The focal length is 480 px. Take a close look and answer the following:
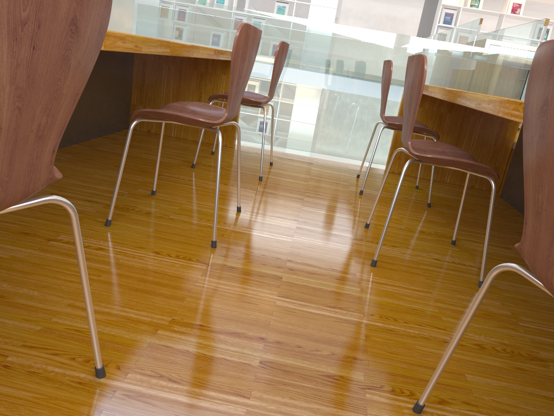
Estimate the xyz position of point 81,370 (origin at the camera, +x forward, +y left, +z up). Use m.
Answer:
(0.90, 0.37, -0.30)

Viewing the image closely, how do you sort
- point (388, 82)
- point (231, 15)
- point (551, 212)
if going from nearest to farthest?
point (551, 212), point (388, 82), point (231, 15)

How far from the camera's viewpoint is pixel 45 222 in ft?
5.00

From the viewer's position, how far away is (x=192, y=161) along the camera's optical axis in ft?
8.65

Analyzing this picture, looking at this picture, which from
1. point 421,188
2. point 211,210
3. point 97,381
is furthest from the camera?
point 421,188

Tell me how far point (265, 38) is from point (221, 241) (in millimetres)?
1929

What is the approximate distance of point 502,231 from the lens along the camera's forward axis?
90.6 inches

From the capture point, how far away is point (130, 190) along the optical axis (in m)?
1.98

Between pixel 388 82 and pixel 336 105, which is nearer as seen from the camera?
pixel 388 82

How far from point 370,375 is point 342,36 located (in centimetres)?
720

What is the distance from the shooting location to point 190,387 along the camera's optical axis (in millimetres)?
904

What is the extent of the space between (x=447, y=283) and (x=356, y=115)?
1857 millimetres

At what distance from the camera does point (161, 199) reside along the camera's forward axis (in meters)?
1.93

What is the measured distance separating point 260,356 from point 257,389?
11cm

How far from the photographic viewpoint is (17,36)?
1.61 feet

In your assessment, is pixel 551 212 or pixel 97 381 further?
pixel 97 381

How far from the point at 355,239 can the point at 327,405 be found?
39.2 inches

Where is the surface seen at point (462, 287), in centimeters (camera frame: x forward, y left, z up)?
(157, -60, -26)

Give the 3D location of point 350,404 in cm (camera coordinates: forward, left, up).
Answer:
(93, -14, -38)

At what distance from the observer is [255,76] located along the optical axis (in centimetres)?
318

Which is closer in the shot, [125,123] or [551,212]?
[551,212]

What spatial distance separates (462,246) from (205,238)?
1072 mm

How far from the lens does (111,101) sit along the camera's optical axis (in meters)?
2.91
